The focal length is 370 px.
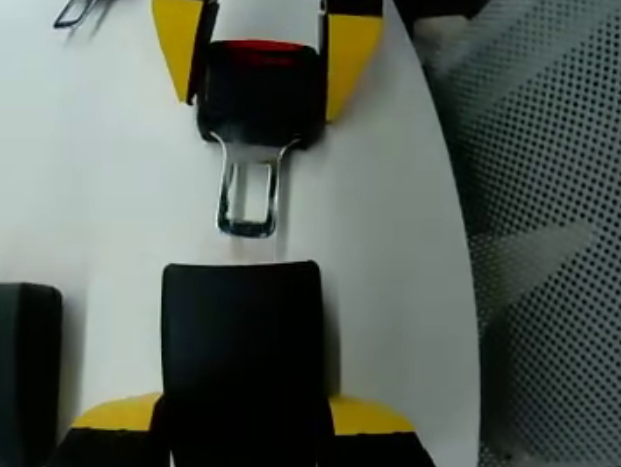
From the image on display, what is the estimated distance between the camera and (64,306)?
0.124 m

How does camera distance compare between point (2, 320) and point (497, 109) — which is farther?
point (497, 109)

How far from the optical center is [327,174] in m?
0.156

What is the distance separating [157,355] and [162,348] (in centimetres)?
3.1

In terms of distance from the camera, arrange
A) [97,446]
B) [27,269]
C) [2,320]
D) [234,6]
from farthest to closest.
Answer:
1. [234,6]
2. [27,269]
3. [2,320]
4. [97,446]

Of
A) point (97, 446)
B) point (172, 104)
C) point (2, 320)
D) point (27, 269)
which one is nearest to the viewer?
point (97, 446)

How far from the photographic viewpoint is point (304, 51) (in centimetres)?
14.0

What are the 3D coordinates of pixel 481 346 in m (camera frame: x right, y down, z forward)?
(0.086, 0.055, 0.165)

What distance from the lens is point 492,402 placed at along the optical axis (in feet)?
0.511

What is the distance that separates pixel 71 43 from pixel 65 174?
92 millimetres

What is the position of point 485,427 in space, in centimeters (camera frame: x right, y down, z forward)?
(9.3, 9.7, 15.6)

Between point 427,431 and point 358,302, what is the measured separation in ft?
0.204

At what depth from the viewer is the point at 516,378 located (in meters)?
0.147

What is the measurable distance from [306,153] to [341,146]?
16 millimetres

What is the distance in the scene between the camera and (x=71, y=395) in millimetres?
115

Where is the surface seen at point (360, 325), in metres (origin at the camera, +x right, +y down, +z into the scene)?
(0.020, 0.035, 0.140)

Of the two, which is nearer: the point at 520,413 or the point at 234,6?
the point at 520,413

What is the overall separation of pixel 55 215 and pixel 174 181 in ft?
0.187

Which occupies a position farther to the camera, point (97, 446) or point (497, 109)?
point (497, 109)

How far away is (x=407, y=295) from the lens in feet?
0.479

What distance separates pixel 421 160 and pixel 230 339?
0.116 meters

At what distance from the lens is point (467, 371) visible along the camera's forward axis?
140mm

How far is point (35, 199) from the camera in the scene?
134mm
